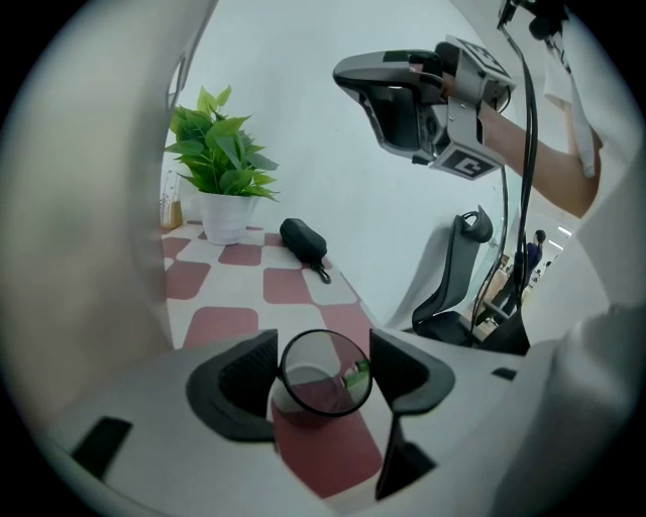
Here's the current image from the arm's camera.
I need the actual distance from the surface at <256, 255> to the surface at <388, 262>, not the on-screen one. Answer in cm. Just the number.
60.3
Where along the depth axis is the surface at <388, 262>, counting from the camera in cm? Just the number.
69.3
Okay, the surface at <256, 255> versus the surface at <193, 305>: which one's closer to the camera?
surface at <193, 305>
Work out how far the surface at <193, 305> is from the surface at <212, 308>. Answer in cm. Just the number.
2.3
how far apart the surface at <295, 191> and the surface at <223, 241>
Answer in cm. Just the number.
23.7
